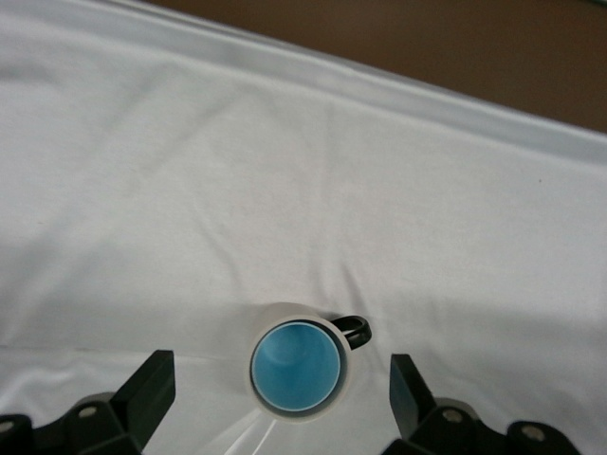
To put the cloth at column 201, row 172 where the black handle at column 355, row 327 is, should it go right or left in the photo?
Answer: right
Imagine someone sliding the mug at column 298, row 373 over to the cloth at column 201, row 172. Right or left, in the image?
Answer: left
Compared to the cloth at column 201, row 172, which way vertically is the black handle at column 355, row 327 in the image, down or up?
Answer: down
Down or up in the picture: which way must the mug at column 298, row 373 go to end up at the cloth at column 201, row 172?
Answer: up
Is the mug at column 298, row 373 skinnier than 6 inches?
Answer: yes
